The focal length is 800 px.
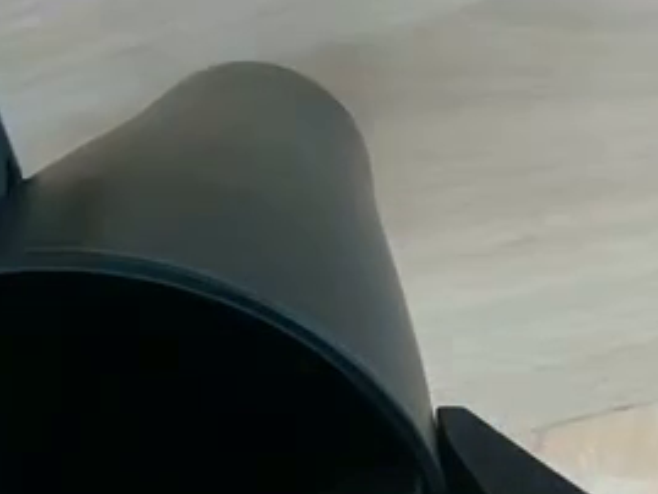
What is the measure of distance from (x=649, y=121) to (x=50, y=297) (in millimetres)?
160

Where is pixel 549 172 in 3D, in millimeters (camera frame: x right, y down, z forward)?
(61, -21, 220)

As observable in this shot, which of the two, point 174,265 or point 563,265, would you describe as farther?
point 563,265

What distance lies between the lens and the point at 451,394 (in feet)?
0.771

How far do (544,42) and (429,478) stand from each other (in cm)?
15.8

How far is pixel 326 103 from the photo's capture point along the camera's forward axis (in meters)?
0.209

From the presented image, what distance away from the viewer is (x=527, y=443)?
28.5 cm

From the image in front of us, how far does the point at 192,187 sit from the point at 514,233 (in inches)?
5.40

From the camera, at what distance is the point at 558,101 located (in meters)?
0.215

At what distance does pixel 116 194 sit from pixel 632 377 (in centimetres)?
18.1

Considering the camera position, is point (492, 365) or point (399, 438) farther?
point (492, 365)

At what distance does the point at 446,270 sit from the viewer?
22.8cm

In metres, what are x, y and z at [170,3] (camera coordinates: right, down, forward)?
(-0.041, -0.064, 0.217)

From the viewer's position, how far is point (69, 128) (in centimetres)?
22.6

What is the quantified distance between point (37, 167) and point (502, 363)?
0.144 meters

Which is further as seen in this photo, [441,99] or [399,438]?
[441,99]

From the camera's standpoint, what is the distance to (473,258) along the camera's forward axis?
22.6 cm

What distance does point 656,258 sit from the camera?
0.222 meters

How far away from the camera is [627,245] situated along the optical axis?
222 millimetres

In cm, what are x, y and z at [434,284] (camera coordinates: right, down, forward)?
(3.1, 1.1, 22.9)

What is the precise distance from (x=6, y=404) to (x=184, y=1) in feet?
0.409
